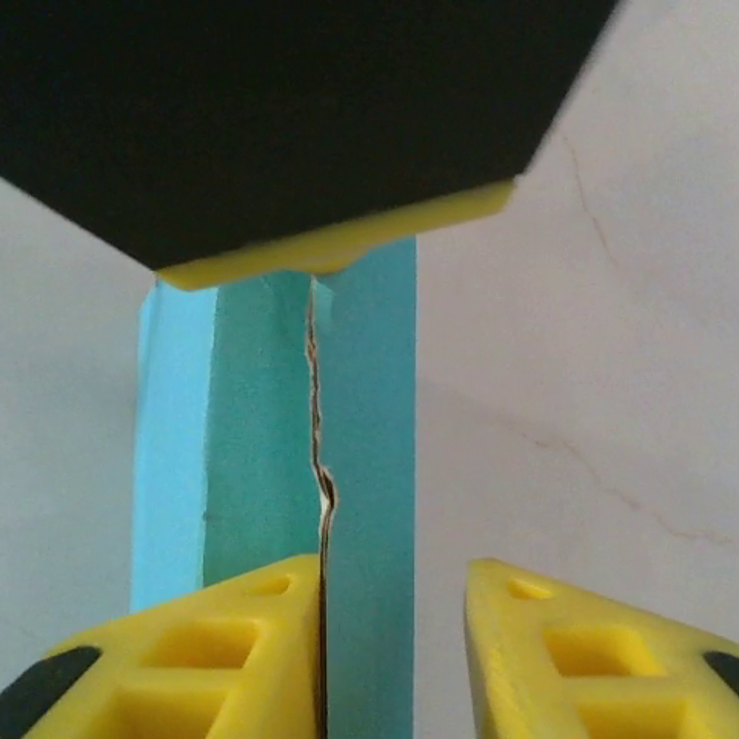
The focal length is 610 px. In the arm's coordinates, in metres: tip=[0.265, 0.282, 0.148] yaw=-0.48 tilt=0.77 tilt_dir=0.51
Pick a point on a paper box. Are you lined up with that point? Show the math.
Paper box: at (270, 447)
Going straight down, the gripper lands at: (385, 580)
Offset right in the picture ≈ -0.019 m
Offset up in the picture ≈ 0.022 m
Picture right, in the arm's axes = (cos(yaw), sin(yaw)) = (cos(-0.48), sin(-0.48)) = (0.887, -0.462)
Picture up, in the arm's axes = (-sin(yaw), cos(yaw)) = (0.462, 0.887)
Move = offset right × picture right + offset up × picture up = -0.019 × (0.887, -0.462) + 0.022 × (0.462, 0.887) = (-0.007, 0.028) m
Goal = tip + move = (0.265, 0.282) + (-0.007, 0.028) = (0.258, 0.310) m
Length of the move = √((-0.007)² + 0.028²) = 0.029 m
Lined up (within 0.02 m)? 0.029 ≥ 0.02, so no
